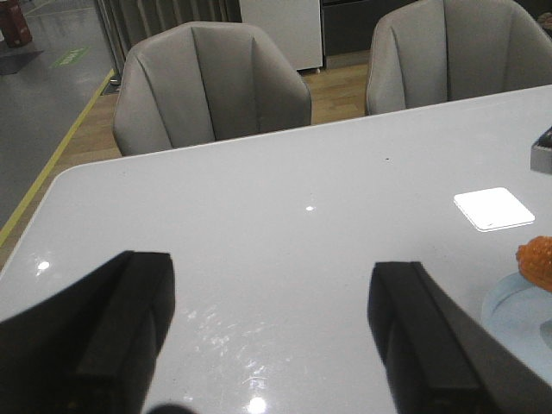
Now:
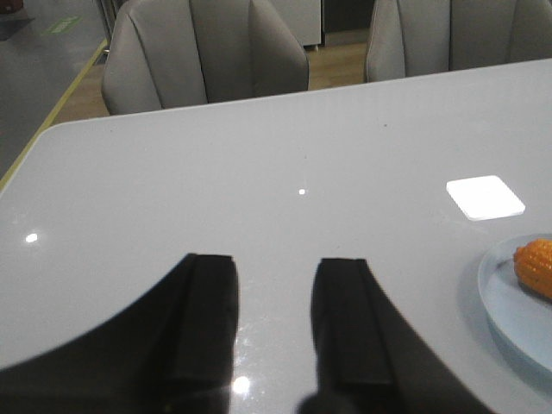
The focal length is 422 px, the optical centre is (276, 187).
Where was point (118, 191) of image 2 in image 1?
[132, 234]
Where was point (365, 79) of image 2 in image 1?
[366, 110]
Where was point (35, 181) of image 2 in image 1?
[53, 226]
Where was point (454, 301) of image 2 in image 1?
hidden
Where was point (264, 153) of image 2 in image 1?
[271, 191]
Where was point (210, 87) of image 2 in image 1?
[217, 123]
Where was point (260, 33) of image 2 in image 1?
[263, 69]
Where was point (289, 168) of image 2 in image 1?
[296, 206]
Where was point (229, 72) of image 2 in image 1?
[235, 106]
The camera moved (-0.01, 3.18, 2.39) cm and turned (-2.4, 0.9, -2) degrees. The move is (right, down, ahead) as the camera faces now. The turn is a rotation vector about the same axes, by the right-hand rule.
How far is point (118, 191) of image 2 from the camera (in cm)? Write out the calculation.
Same point in image 1: (132, 234)
Lens distortion: small
Without the rotation = (132, 234) rotated by (2.4, -0.9, 2) degrees = (124, 211)
Shift in y = 211 - 191 = 20 px
Pixels from centre = 211 - 187 = 24 px
Depth = (focal length * move down - pixels from centre * move ahead) / shift = (422 * 3.18 - 24 * 2.39) / 20 = (1341.96 - 57.36) / 20 = 1284.6 / 20 = 64.2 cm
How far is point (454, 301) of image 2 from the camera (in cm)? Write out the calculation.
Same point in image 1: hidden, so can't triangulate
Depth by eye ≈ 42.1 cm
